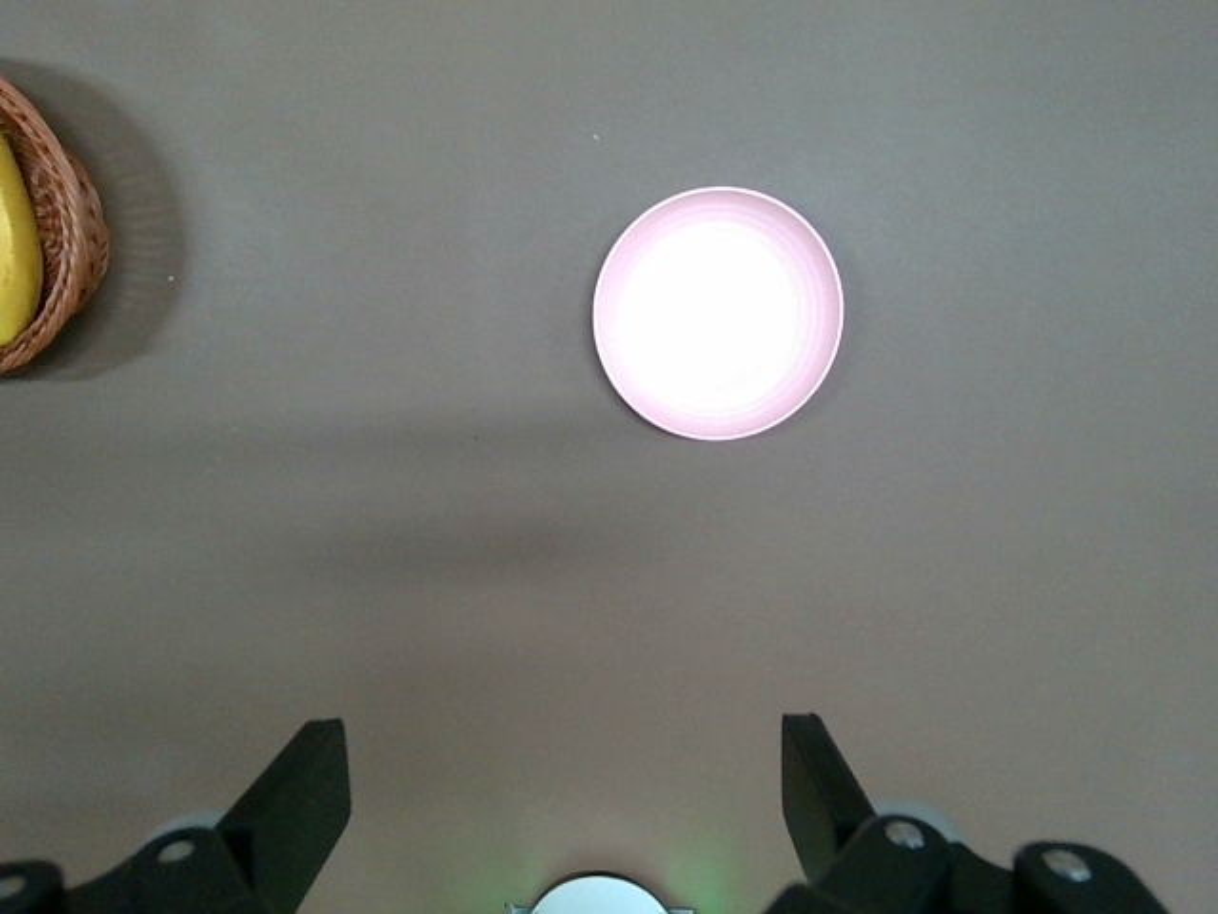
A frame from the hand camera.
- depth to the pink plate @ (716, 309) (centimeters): 59
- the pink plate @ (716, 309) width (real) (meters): 0.20
